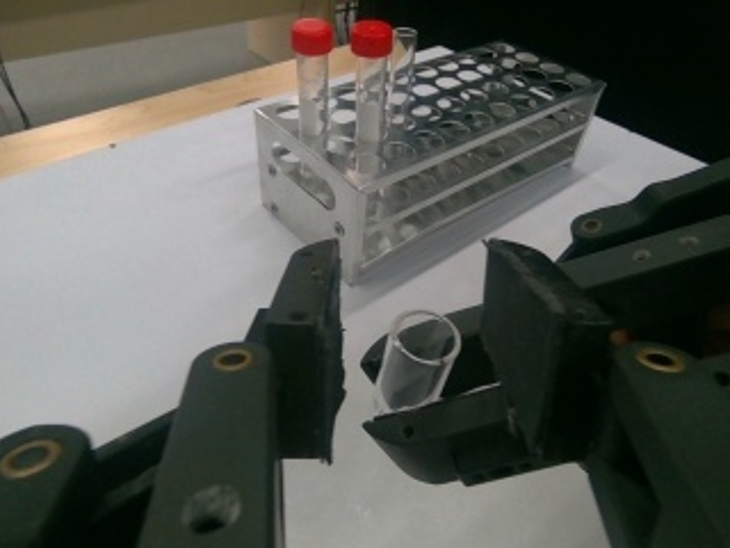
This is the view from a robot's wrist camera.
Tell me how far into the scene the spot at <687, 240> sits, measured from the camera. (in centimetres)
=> 12 centimetres
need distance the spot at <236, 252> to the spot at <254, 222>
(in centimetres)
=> 3 centimetres
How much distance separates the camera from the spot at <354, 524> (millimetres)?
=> 207 millimetres
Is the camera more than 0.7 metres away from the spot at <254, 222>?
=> Nope
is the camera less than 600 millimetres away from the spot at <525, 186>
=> Yep
